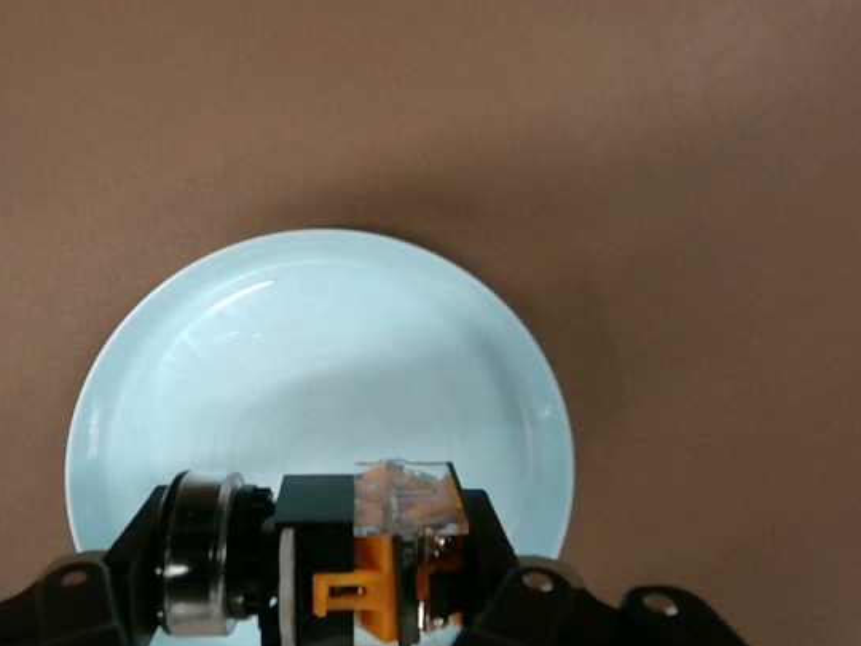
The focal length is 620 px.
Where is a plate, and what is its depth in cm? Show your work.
Pixel: (306, 350)
Edge pixels: (83, 388), (559, 394)
Span in pixels = √((559 - 83)² + (394 - 388)²) = 476 px
True span ≈ 17.0 cm
Depth = focal length × true span / span in pixels = 620 × 17.0 / 476 = 22.1 cm
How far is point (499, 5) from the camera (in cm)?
23.0
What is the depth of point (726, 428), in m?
0.25
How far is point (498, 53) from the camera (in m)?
0.23
